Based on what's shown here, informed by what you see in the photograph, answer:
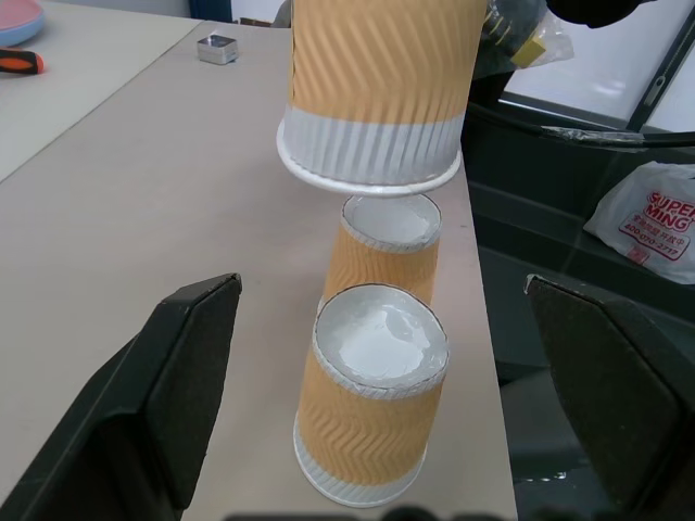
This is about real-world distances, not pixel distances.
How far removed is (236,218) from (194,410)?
0.27 meters

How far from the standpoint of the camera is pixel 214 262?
298mm

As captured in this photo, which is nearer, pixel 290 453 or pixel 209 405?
pixel 209 405

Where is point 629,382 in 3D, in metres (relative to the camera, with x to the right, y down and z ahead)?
(0.045, 0.019, 0.068)

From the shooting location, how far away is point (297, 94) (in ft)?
0.43

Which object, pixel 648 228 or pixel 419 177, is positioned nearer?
pixel 419 177

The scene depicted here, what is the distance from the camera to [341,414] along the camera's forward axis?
0.16 meters

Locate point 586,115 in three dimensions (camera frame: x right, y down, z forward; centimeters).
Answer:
(58.7, -36.2, 103.8)

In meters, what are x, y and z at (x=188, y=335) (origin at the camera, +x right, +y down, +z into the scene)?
(-0.026, 0.012, 0.071)

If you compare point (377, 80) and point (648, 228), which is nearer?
point (377, 80)

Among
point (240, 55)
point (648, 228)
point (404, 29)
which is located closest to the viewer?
point (404, 29)

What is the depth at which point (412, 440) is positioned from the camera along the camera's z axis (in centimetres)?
16.9

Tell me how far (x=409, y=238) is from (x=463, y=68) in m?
0.10

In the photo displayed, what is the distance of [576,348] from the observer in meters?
0.08

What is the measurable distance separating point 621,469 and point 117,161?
1.381ft

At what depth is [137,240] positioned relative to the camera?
30.9cm

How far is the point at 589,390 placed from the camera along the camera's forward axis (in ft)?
0.26

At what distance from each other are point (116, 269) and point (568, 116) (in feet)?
3.55

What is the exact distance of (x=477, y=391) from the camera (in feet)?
0.78

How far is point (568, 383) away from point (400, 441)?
94 millimetres

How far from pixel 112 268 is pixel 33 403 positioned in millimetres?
99

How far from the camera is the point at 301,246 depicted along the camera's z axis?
313 mm

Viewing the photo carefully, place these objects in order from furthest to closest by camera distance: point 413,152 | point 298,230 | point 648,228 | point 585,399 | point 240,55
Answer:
point 648,228, point 240,55, point 298,230, point 413,152, point 585,399
